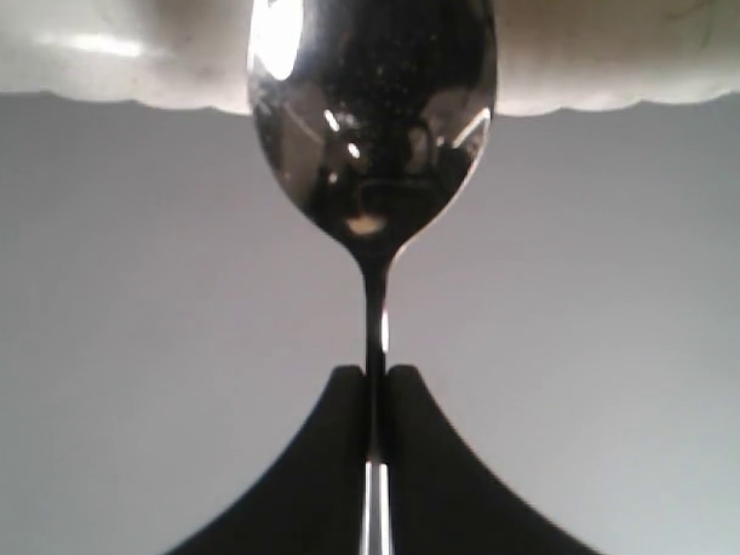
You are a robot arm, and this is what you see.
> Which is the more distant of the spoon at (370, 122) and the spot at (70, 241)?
It's the spot at (70, 241).
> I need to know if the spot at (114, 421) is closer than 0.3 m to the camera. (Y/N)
N.
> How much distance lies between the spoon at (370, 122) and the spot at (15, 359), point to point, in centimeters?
That's roughly 61.4 cm.
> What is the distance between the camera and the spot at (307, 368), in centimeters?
It's 59.5 cm away.
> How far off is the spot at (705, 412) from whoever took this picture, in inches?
About 23.2 in.
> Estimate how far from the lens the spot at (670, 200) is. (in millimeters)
I'd estimate 570 mm.
